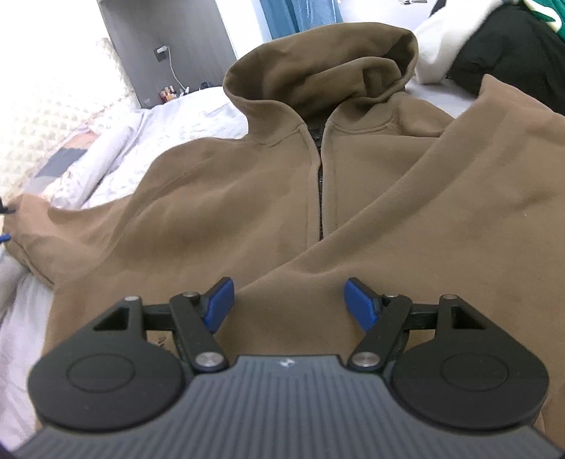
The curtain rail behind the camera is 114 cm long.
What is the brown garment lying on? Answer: It is lying on a bed with a white sheet.
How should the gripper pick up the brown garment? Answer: Pinch a fold of the fabric and lift gently.
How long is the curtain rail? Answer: 114 cm
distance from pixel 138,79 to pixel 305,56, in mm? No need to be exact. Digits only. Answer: 1300
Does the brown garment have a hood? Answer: Yes, the brown garment has a hood.
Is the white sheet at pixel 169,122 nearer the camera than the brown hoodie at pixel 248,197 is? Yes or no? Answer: no
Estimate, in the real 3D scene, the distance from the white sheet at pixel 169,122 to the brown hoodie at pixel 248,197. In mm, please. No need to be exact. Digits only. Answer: 667
